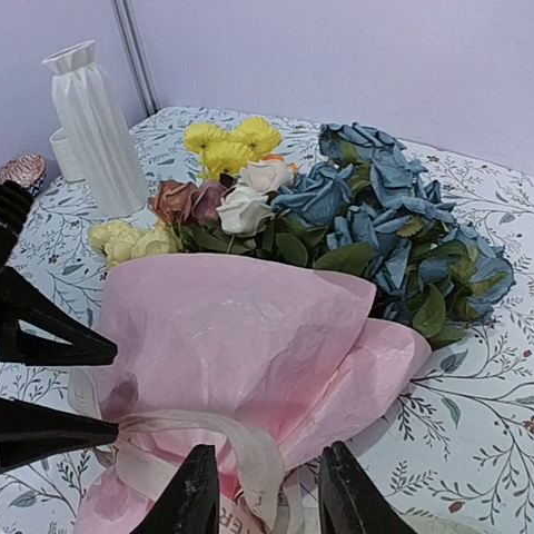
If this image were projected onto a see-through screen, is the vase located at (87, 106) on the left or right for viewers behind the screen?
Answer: right
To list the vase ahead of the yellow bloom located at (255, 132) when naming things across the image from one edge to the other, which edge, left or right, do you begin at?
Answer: left
